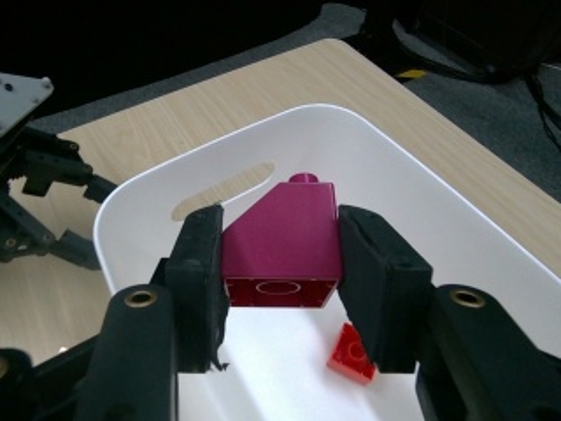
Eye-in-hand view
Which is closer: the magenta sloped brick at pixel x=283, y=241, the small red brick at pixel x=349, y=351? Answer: the magenta sloped brick
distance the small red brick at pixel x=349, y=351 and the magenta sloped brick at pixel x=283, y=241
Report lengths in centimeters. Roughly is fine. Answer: 21 cm
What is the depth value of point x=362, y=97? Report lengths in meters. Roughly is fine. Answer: 0.50 m
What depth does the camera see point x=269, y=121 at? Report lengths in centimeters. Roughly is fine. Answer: 24 cm
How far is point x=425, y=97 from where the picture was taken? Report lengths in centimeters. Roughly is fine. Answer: 150 cm
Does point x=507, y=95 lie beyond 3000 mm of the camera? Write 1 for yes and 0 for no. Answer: 0
